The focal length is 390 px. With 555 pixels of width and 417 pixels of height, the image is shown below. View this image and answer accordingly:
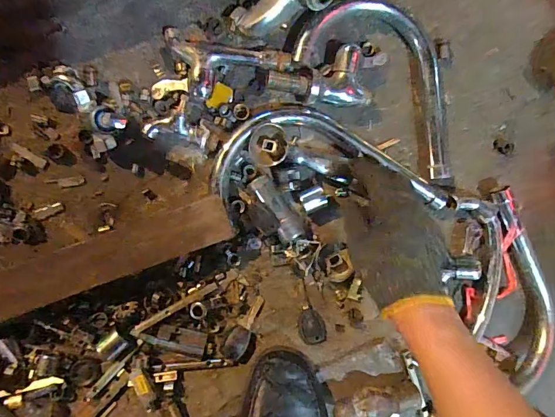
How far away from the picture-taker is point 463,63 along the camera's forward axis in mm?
498

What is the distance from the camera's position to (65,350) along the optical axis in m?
0.44

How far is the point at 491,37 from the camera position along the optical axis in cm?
49.8

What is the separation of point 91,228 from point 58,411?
0.20 m

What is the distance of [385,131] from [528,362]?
1.101 feet

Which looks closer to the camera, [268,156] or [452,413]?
[452,413]

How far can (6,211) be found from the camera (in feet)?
1.44

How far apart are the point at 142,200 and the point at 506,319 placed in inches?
18.83

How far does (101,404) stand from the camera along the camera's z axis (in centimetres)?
43.6

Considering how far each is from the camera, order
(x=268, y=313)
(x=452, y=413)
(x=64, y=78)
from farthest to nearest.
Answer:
1. (x=268, y=313)
2. (x=64, y=78)
3. (x=452, y=413)

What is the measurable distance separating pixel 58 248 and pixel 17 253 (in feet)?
0.15

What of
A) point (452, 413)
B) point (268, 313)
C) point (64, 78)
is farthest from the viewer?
point (268, 313)

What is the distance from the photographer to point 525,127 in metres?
0.51

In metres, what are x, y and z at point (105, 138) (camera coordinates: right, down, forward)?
(-0.187, -0.075, 0.427)

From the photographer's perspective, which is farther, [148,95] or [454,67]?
[454,67]

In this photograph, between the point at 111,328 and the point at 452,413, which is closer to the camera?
the point at 452,413

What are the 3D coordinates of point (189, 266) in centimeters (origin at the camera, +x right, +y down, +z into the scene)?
(-10.3, 6.8, 46.1)

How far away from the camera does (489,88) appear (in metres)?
0.50

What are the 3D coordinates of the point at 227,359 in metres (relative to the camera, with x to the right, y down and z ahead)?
(-0.057, 0.174, 0.453)

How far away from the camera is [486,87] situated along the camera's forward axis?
0.50m

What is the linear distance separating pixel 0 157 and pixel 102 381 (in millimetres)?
272

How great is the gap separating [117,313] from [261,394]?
18.3cm

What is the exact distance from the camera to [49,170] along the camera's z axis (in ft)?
1.45
